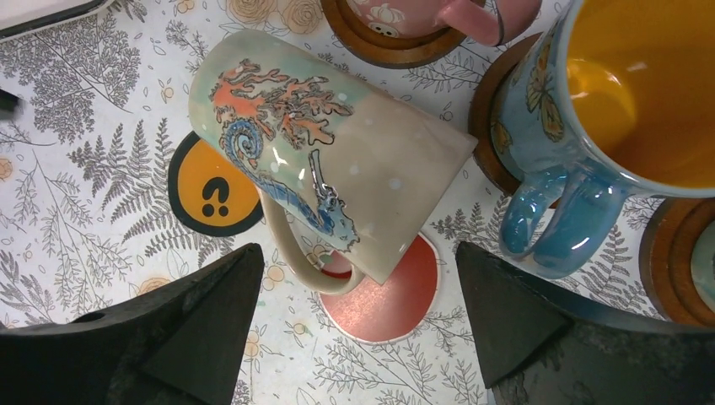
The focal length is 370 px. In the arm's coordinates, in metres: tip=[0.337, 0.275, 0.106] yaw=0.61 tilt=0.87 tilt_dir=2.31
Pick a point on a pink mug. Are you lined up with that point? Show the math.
Pink mug: pixel (403, 18)
Spot straight below the gripper: (364, 246)
Offset right in the picture ≈ 0.016 m
Offset up in the picture ≈ 0.121 m
Picture right, in the arm's axes = (cos(yaw), sin(yaw)) = (cos(0.61), sin(0.61)) = (0.820, 0.573)
Picture up, in the arm's axes = (-sin(yaw), cos(yaw)) = (-0.573, 0.820)
Move = offset right * picture right + offset up * picture up = 0.016 * (0.820, 0.573) + 0.121 * (-0.573, 0.820) = (-0.056, 0.108) m
New position = tip + move = (0.337, 0.275) + (-0.056, 0.108) = (0.281, 0.383) m
Length of the move = sqrt((-0.056)^2 + 0.108^2) = 0.122 m
Lined up (within 0.02 m)? 0.122 >= 0.02, so no
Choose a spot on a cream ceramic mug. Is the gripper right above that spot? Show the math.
Cream ceramic mug: pixel (351, 159)
Spot straight below the gripper: (364, 246)
Offset right in the picture ≈ -0.006 m
Offset up in the picture ≈ 0.038 m
Picture right, in the arm's axes = (cos(yaw), sin(yaw)) = (cos(0.61), sin(0.61)) = (0.820, 0.573)
Picture up, in the arm's axes = (-sin(yaw), cos(yaw)) = (-0.573, 0.820)
Move = offset right * picture right + offset up * picture up = -0.006 * (0.820, 0.573) + 0.038 * (-0.573, 0.820) = (-0.027, 0.028) m
New position = tip + move = (0.337, 0.275) + (-0.027, 0.028) = (0.310, 0.303) m
Length of the move = sqrt((-0.027)^2 + 0.028^2) = 0.039 m
Lined up (within 0.02 m)? 0.039 >= 0.02, so no
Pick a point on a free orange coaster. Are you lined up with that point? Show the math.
Free orange coaster: pixel (214, 202)
Spot straight below the gripper: (364, 246)
Offset right in the picture ≈ -0.125 m
Offset up in the picture ≈ 0.020 m
Picture right, in the arm's axes = (cos(yaw), sin(yaw)) = (cos(0.61), sin(0.61)) = (0.820, 0.573)
Picture up, in the arm's axes = (-sin(yaw), cos(yaw)) = (-0.573, 0.820)
Move = offset right * picture right + offset up * picture up = -0.125 * (0.820, 0.573) + 0.020 * (-0.573, 0.820) = (-0.114, -0.055) m
New position = tip + move = (0.337, 0.275) + (-0.114, -0.055) = (0.223, 0.220) m
Length of the move = sqrt((-0.114)^2 + (-0.055)^2) = 0.127 m
Lined up (within 0.02 m)? 0.127 >= 0.02, so no
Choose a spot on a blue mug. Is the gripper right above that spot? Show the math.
Blue mug: pixel (555, 156)
Spot straight below the gripper: (364, 246)
Offset right in the picture ≈ 0.076 m
Offset up in the picture ≈ 0.037 m
Picture right, in the arm's axes = (cos(yaw), sin(yaw)) = (cos(0.61), sin(0.61)) = (0.820, 0.573)
Picture up, in the arm's axes = (-sin(yaw), cos(yaw)) = (-0.573, 0.820)
Move = offset right * picture right + offset up * picture up = 0.076 * (0.820, 0.573) + 0.037 * (-0.573, 0.820) = (0.041, 0.074) m
New position = tip + move = (0.337, 0.275) + (0.041, 0.074) = (0.378, 0.349) m
Length of the move = sqrt(0.041^2 + 0.074^2) = 0.085 m
Lined up (within 0.02 m)? 0.085 >= 0.02, so no
